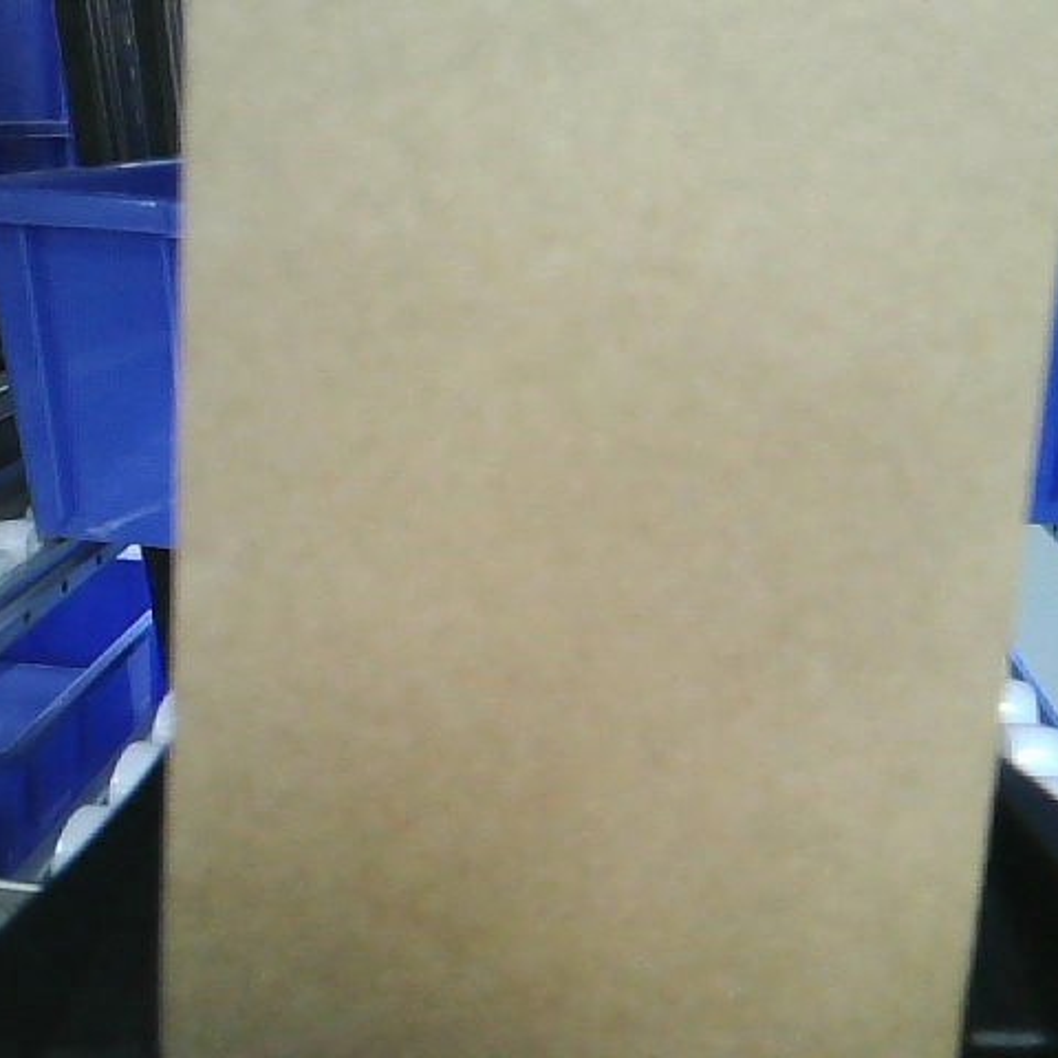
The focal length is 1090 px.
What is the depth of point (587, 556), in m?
0.070
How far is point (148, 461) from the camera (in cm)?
55.0
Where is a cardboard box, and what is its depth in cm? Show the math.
Position in the image: (613, 530)
Opposite edges: (177, 517), (1019, 538)
Size in the image = sqrt((1019 - 177)^2 + (538 - 517)^2) = 842 px
Physical size ≈ 5.5 cm
Depth = focal length * physical size / size in the image = 1090 * 5.5 / 842 = 7.1 cm
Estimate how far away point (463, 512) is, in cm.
7.0
